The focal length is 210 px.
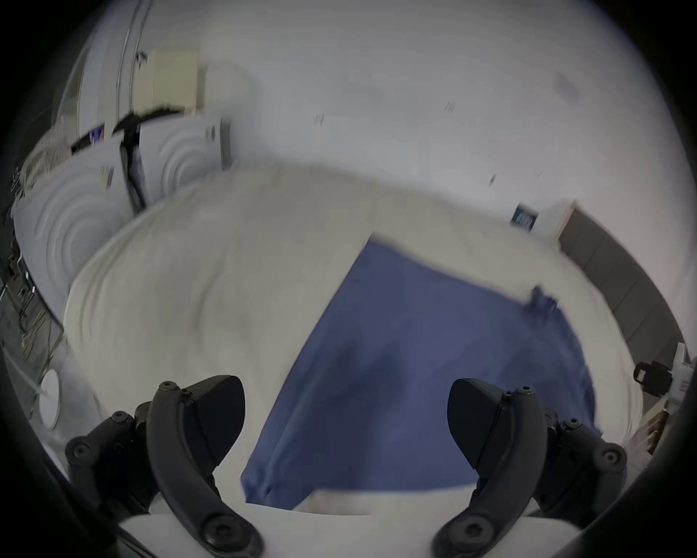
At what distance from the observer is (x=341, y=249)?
0.448 m

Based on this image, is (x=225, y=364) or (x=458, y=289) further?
(x=458, y=289)

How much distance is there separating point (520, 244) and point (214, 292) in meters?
1.096

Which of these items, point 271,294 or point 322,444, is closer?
point 322,444

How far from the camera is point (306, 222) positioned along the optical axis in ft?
1.693

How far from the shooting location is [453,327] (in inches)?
13.09

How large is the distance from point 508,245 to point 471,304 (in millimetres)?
521

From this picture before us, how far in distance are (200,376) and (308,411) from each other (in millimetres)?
151

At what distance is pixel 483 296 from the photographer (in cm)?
40.4

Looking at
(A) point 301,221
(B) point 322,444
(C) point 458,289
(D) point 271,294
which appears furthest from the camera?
(A) point 301,221

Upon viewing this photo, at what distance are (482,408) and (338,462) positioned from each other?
0.650ft

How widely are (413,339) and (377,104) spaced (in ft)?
3.525

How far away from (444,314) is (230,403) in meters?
0.362

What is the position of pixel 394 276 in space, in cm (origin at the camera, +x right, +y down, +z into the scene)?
(9.0, -0.7, 40.4)

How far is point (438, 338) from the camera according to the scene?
0.313 metres

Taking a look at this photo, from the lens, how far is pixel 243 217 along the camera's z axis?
0.498m

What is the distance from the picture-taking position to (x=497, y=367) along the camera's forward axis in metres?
0.278

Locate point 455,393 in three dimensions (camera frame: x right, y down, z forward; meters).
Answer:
(0.056, 0.059, 0.088)

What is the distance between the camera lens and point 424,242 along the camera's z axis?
532mm

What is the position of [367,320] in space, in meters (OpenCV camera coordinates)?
(0.030, 0.065, 0.322)

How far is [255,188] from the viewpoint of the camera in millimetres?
665

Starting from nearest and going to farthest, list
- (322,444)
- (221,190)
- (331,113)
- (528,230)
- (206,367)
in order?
(322,444) < (206,367) < (221,190) < (331,113) < (528,230)

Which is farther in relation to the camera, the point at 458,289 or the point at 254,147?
the point at 254,147
